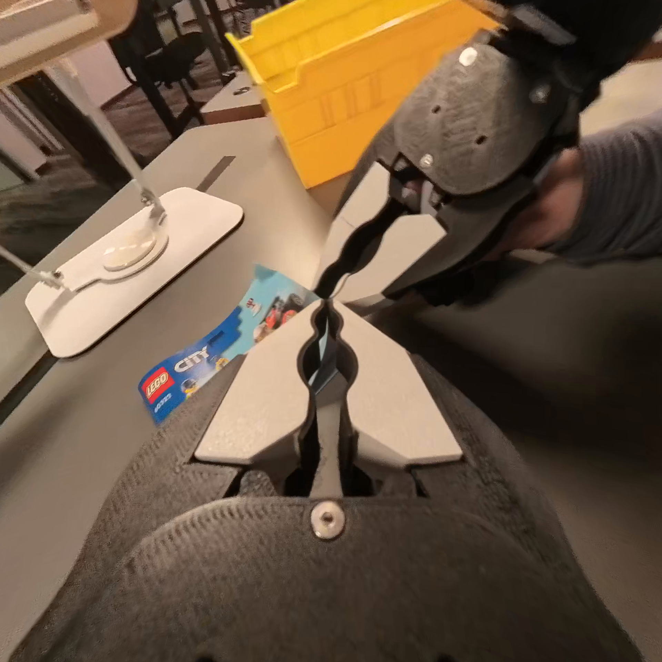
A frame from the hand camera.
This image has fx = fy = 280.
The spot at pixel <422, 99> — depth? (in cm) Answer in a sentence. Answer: The distance between the lens and the spot at pixel <422, 99> is 13 cm.
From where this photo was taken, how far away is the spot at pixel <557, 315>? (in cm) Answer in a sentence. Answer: The spot at pixel <557, 315> is at a depth of 17 cm.
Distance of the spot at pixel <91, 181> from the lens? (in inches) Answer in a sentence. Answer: From the viewpoint of this photo, the spot at pixel <91, 181> is 95 in away.
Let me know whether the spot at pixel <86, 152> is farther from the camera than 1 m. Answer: Yep
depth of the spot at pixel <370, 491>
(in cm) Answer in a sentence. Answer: Measured from the camera, the spot at pixel <370, 491> is 14 cm away.
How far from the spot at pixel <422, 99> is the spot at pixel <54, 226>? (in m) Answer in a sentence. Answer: The actual distance between the spot at pixel <54, 226> and the spot at pixel <422, 99> is close to 2.95 m.
